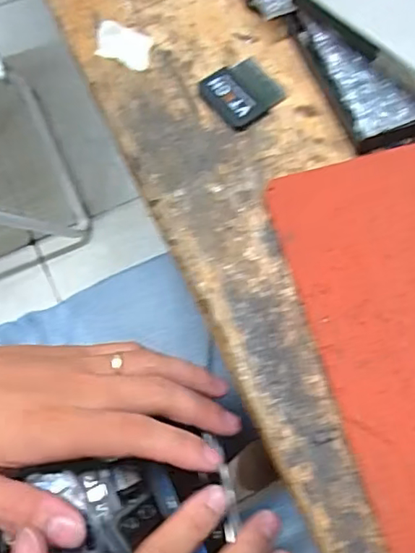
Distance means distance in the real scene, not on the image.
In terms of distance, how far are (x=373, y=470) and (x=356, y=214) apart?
12.7 cm

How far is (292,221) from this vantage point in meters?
0.285

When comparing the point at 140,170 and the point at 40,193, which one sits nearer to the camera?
the point at 140,170

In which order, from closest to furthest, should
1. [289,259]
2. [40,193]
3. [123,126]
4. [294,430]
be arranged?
[294,430], [289,259], [123,126], [40,193]

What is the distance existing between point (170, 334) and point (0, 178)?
842 mm

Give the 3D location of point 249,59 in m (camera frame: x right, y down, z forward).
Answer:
(0.026, -0.127, 0.325)

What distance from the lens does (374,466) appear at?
0.237 metres

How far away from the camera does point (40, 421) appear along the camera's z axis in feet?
0.925

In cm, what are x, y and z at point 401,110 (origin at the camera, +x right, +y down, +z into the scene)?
(10.3, -8.8, 28.3)

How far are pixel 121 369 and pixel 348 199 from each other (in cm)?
15.4

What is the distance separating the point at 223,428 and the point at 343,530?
0.088m

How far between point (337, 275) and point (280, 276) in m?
0.029

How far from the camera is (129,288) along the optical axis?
0.403m

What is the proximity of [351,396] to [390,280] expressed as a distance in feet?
0.203

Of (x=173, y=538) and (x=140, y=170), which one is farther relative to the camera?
(x=140, y=170)

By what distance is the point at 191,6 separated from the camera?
34.8cm

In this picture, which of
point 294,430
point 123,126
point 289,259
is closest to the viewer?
point 294,430

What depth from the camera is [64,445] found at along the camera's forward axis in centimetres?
27.7

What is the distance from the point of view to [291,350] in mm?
264

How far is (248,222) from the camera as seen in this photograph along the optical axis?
0.291 m

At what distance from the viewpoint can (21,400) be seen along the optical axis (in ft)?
0.942

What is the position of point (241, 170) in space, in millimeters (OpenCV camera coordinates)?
(20, -58, 302)

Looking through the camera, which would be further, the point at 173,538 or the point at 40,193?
the point at 40,193
